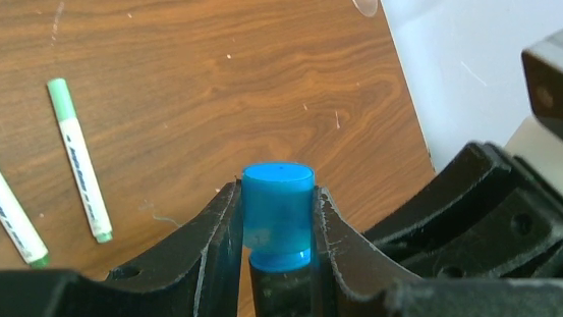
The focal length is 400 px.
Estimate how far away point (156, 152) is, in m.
0.338
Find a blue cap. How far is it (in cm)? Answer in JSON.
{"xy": [277, 188], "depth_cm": 13.4}
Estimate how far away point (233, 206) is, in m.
0.118
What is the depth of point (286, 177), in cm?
13.8
